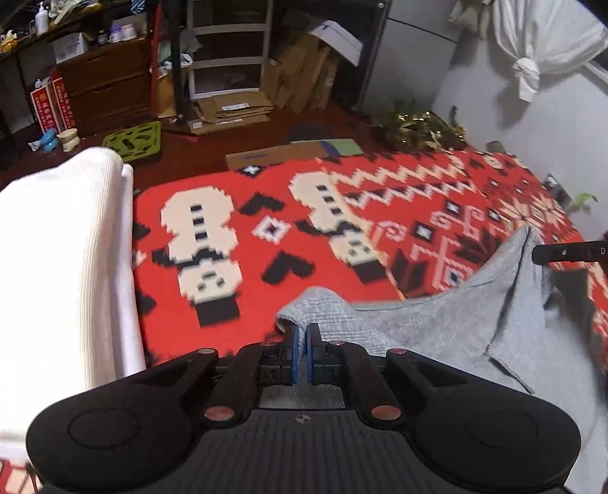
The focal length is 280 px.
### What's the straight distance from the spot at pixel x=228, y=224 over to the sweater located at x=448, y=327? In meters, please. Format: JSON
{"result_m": 0.206}

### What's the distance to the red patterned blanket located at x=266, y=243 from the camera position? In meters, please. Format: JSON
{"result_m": 0.240}

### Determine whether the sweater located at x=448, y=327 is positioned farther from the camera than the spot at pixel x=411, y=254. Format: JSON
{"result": false}

